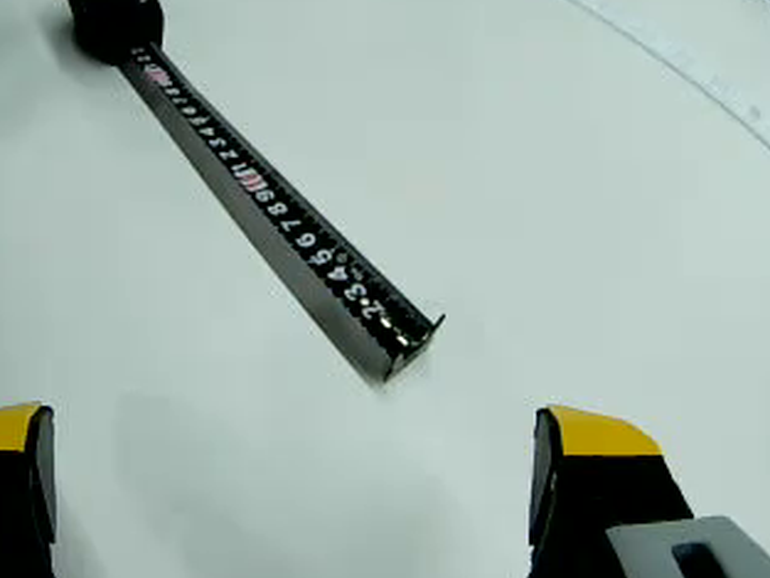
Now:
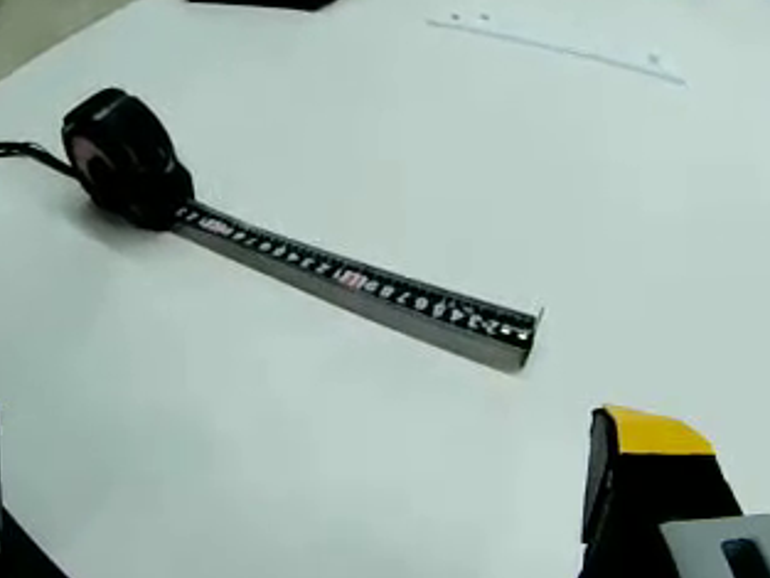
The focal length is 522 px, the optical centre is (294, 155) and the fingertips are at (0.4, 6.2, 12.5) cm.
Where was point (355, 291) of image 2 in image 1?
[245, 194]
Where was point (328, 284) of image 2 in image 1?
[224, 174]
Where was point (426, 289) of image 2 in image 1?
[323, 225]
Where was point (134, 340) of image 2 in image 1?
[19, 154]
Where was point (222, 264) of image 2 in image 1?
[143, 113]
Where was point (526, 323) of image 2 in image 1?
[415, 325]
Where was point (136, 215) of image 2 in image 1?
[95, 39]
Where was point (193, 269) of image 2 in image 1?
[116, 107]
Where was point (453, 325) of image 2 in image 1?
[327, 286]
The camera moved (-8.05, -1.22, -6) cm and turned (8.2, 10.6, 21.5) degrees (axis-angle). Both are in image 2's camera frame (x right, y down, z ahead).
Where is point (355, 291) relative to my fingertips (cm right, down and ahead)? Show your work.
Match in image 1: (245, 194)
Lens distortion: small
Without the rotation = (245, 194) rotated by (-8.2, -10.6, -21.5) degrees = (178, 306)
Shift in x = 178 - 355 = -177 px
Pixels from centre = 178 - 294 = -116 px
Depth = (focal length · move right - pixels from centre · move ahead) / shift = (522 · (-8.05) - (-116) · (-6)) / (-177) = (-4202.1 - 696) / (-177) = -4898.1 / (-177) = 27.7 cm
Right of the camera ≈ 3.4 cm
Down from the camera ≈ 7.4 cm
Offset = (right, down, depth) - fingertips = (3.4, 7.4, 27.7) - (0.4, 6.2, 12.5) = (3.0, 1.2, 15.2) cm
Is that point where the fingertips would close? no
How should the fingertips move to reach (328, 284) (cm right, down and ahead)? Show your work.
Match in image 1: (224, 174)
Lens distortion: small
Without the rotation = (224, 174) rotated by (-8.2, -10.6, -21.5) degrees = (149, 295)
Shift in x = 149 - 328 = -179 px
Pixels from centre = 149 - 294 = -145 px
Depth = (focal length · move right - pixels from centre · move ahead) / shift = (522 · (-8.05) - (-145) · (-6)) / (-179) = (-4202.1 - 870) / (-179) = -5072.1 / (-179) = 28.3 cm
Right of the camera = (x - centre x) · depth / focal length = (328 - 294) · 28.3 / 522 = 1.8 cm
Down from the camera = (y - centre y) · depth / focal length = (284 - 155) · 28.3 / 522 = 7.0 cm
Offset = (right, down, depth) - fingertips = (1.8, 7.0, 28.3) - (0.4, 6.2, 12.5) = (1.4, 0.8, 15.8) cm
Is that point where the fingertips would close? no
